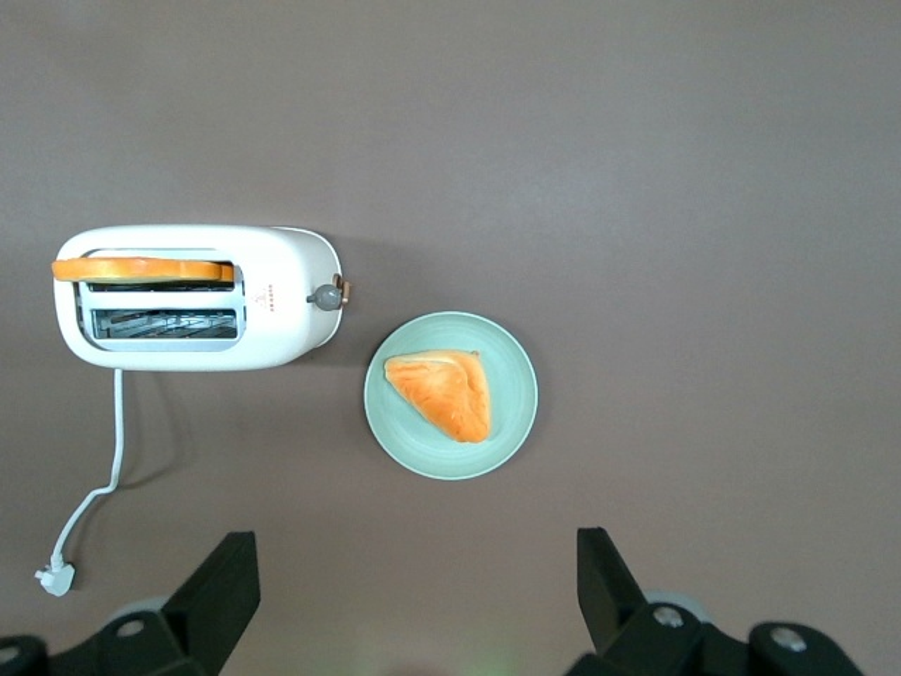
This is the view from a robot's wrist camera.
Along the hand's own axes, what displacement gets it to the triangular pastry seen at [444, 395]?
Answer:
The hand-frame displacement from the fingertips to the triangular pastry seen at [444, 395] is 6 millimeters left, 65 millimeters down and 440 millimeters forward.
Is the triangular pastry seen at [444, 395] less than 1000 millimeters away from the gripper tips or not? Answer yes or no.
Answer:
Yes
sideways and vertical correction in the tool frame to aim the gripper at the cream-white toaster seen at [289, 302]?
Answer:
It's 138 millimeters left and 44 millimeters up in the gripper's frame.
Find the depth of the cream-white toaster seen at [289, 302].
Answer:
Approximately 473 millimeters.
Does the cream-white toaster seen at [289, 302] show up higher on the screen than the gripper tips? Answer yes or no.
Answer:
Yes.
